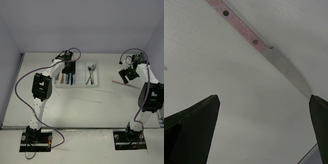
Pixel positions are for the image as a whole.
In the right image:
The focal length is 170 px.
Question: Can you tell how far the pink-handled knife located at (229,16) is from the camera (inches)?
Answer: 7.5 in

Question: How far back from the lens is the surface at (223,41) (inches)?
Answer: 8.2 in

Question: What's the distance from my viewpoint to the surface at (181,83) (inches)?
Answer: 9.3 in

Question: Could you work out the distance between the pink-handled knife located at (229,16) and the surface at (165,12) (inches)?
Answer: 2.7 in

